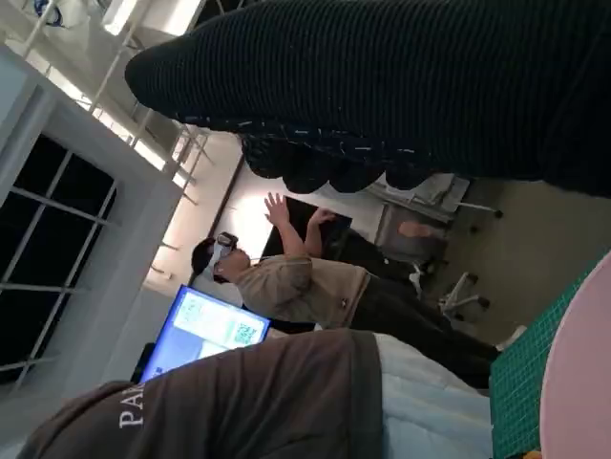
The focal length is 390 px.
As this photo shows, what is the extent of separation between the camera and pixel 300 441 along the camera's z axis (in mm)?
461

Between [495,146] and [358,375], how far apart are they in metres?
0.516

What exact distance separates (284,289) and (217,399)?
911 millimetres

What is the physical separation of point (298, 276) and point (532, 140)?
1.319 meters

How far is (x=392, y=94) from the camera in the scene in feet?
0.219

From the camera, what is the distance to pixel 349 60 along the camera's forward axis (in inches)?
2.66

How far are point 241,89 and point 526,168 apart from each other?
5.5cm

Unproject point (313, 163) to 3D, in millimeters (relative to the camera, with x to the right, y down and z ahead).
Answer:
(3, -22, 130)

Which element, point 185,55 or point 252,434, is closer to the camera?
point 185,55

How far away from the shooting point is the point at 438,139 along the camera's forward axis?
0.067 m

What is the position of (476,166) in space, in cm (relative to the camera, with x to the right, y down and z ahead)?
(3.0, -1.1, 6.7)

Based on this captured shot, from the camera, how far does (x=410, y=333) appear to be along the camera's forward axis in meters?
1.364

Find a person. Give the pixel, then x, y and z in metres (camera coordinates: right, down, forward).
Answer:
(287, 288), at (-0.060, 0.215, 1.376)

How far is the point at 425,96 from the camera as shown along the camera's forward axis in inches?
2.54

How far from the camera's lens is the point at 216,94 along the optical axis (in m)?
0.080

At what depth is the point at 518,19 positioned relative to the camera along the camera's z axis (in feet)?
0.188

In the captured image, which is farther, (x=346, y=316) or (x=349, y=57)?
(x=346, y=316)

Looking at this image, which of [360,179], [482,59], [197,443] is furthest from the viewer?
[197,443]
